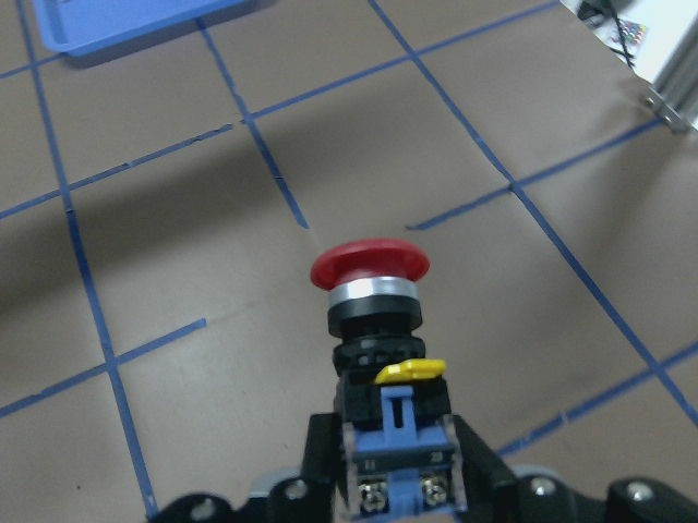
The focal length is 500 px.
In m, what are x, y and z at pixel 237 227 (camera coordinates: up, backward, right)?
(0.035, -0.575, -0.135)

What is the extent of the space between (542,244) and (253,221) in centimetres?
32.2

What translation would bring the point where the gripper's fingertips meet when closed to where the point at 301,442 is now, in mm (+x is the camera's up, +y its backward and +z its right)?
(-112, -308, -61)

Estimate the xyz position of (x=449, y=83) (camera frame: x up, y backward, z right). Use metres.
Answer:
(0.229, -0.658, 0.123)

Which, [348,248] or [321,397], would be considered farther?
[321,397]

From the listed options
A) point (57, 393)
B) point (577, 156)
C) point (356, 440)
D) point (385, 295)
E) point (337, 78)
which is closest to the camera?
point (356, 440)

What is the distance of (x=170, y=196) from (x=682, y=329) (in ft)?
1.87

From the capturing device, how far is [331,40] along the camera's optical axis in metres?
0.70

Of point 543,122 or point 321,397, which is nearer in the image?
point 321,397

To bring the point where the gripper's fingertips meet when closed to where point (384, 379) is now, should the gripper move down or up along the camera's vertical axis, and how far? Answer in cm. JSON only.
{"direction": "up", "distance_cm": 2.6}

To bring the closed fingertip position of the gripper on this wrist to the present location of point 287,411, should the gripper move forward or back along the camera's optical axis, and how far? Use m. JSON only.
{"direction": "forward", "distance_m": 0.321}

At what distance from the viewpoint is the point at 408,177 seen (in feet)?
1.95

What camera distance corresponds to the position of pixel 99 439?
0.48 meters

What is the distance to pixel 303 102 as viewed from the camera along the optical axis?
2.148ft

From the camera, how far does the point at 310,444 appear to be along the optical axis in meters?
0.14

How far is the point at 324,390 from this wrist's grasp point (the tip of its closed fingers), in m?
0.34

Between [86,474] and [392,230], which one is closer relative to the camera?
[86,474]

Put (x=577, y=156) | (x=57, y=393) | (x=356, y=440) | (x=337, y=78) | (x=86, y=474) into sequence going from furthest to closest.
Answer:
(x=337, y=78)
(x=577, y=156)
(x=57, y=393)
(x=86, y=474)
(x=356, y=440)

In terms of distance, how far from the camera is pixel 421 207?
0.57 m

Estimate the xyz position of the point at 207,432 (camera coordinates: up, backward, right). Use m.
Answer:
(-0.165, -0.476, -0.139)

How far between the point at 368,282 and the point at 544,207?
0.46 metres

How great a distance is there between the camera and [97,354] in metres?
0.52

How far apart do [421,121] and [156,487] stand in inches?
19.48

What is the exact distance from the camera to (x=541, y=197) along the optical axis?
1.882ft

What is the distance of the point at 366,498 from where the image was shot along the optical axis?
0.13 m

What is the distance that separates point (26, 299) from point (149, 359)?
0.541ft

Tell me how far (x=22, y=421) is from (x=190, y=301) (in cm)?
19.3
